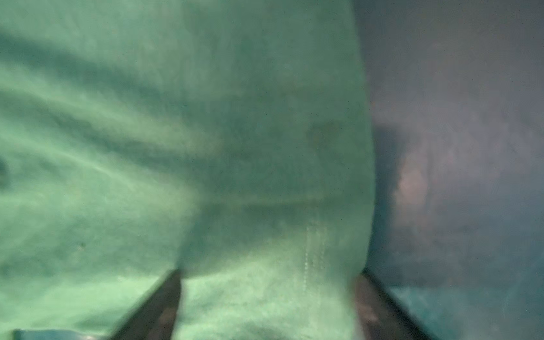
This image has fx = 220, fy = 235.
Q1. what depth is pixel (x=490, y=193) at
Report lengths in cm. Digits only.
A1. 7.5

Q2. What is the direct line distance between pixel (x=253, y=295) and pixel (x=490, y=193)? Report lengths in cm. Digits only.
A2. 9.6

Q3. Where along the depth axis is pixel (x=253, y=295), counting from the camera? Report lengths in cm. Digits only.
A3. 9.9

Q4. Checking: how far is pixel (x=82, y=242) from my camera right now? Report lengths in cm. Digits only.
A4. 9.3

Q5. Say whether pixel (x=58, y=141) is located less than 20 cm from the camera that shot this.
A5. yep

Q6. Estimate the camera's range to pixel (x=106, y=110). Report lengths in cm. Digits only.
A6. 7.1

